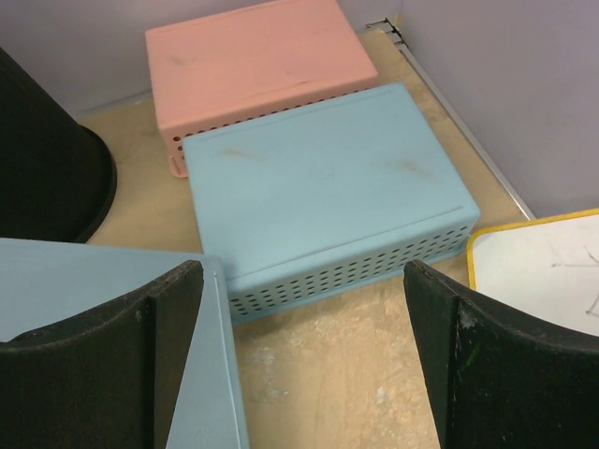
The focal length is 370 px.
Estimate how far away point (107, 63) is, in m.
0.523
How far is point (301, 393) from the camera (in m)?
0.365
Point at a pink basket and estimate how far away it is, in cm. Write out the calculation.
Position in the image: (252, 65)
Endpoints: (155, 109), (345, 17)
Apparent span = sqrt((345 - 155)^2 + (109 - 17)^2) = 211 px
Physical span ≈ 27.8 cm
Distance from the camera = focal length * physical span / apparent span = 370 * 27.8 / 211 = 48.7 cm
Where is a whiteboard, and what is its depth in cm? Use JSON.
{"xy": [542, 271], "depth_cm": 34.5}
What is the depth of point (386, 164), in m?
0.381
